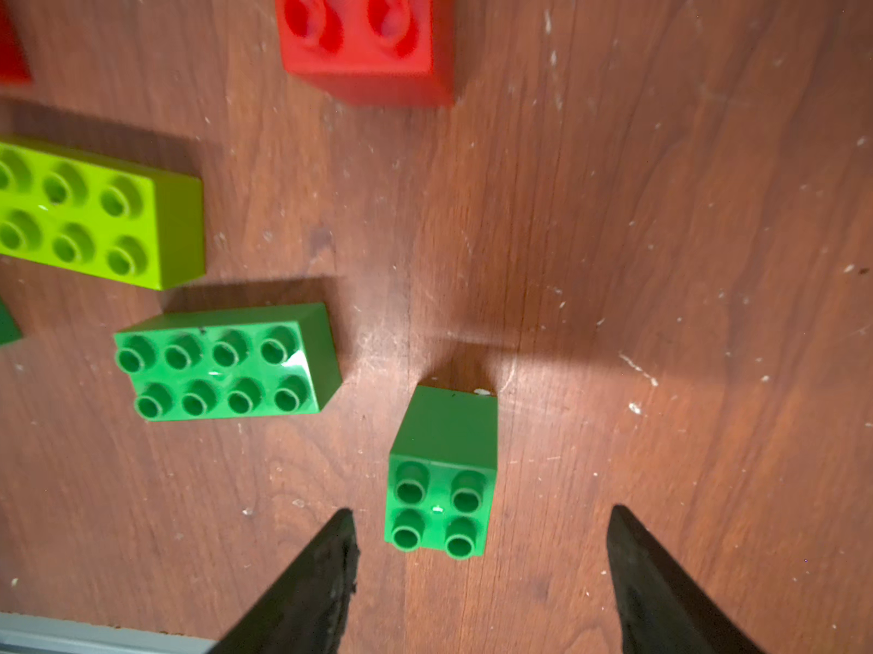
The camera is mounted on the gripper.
Hauling the lime oblong brick at [85, 208] over to the red square brick at [369, 50], which side of the lime oblong brick at [85, 208] is the trailing side, right or left?
Answer:
left
In Hebrew reading order, which of the red square brick at [369, 50] or the dark green oblong brick at [227, 363] would be read last?
Answer:
the dark green oblong brick
Judged from the camera's view, is the sentence 'the dark green oblong brick at [227, 363] is not on the gripper's right' true or false?
Answer:
true
Of the two upright gridlines in a rule-of-thirds overlay, which one, right or left, is more distant from the lime oblong brick at [85, 208]?
Answer:
right
Would the lens need a longer focus distance for the dark green oblong brick at [227, 363] than for the red square brick at [369, 50]?
Answer:
yes
Suppose both were swapped for identical balls at the same spots. Which ball would appear larger, the dark green oblong brick at [227, 363] or the red square brick at [369, 50]?
Answer:
the red square brick
